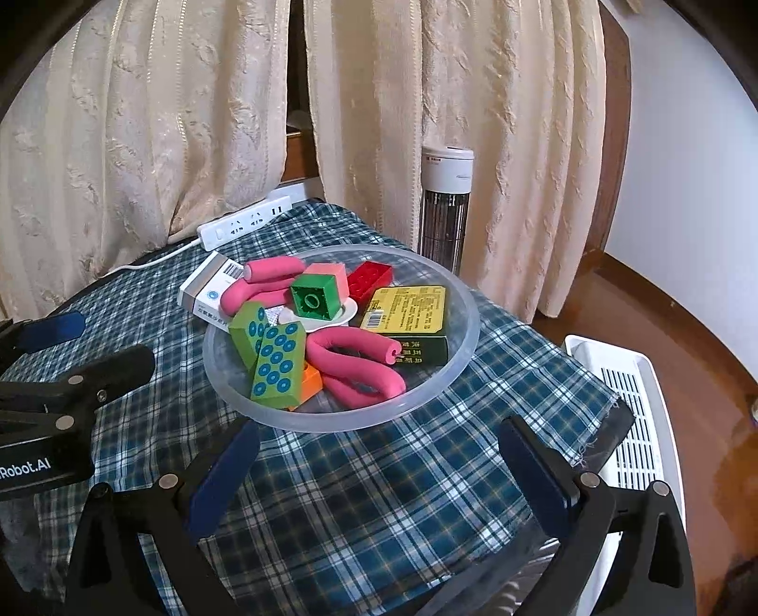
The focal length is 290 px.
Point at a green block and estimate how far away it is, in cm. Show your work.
Pixel: (316, 296)
Opposite edges: (314, 318), (317, 273)
Size in the image = sqrt((317 - 314)**2 + (318 - 273)**2) = 45 px
True size ~ 3.7 cm
Depth = focal length * true size / size in the image = 290 * 3.7 / 45 = 23.8 cm
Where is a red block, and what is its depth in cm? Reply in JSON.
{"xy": [370, 280], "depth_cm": 28.0}
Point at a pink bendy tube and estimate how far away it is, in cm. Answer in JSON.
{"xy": [356, 365], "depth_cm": 18.0}
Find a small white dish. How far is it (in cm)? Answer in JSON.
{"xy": [353, 313], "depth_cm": 23.0}
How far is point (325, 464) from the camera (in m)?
0.17
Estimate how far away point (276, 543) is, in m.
0.12
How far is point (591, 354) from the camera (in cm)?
39.5
